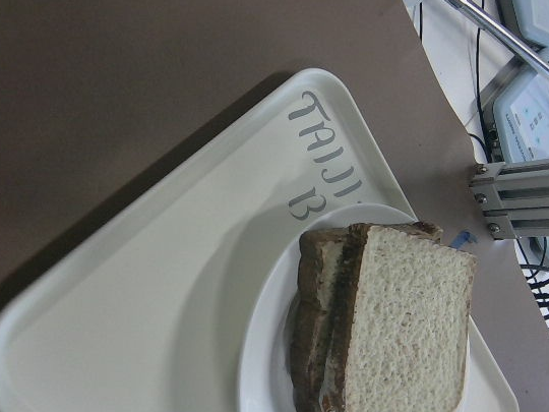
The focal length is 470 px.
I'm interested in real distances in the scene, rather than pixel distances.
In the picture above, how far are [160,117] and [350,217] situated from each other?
13.9 centimetres

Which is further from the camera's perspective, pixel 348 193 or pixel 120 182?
pixel 348 193

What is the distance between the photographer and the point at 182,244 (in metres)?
0.26

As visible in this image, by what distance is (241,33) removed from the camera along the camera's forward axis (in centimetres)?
29.0

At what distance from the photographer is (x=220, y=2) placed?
0.28 m

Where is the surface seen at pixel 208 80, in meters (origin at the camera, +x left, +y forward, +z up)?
(0.038, 0.274, 0.072)

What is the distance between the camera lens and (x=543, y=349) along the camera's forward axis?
0.49 meters

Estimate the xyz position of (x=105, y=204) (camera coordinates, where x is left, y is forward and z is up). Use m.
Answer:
(0.084, 0.234, 0.001)

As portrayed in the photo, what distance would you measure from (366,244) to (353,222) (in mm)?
59

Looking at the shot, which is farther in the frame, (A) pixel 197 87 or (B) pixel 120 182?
(A) pixel 197 87

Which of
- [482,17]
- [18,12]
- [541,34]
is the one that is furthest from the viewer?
[541,34]

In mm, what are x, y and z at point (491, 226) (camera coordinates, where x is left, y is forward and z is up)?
(-199, 433, -19)

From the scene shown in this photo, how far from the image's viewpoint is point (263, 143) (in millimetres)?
293

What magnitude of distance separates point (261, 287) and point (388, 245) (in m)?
0.08

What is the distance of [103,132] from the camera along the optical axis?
0.24 metres

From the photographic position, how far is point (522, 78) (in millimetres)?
677

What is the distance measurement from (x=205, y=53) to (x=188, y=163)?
0.07 m

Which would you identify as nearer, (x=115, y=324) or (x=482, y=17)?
(x=115, y=324)

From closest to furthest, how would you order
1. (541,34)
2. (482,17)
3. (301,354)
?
(301,354) < (482,17) < (541,34)

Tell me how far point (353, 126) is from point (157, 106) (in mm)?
142

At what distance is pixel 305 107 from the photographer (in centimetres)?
31.5

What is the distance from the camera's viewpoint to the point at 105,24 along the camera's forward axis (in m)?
0.24

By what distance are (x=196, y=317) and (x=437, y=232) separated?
0.545ft
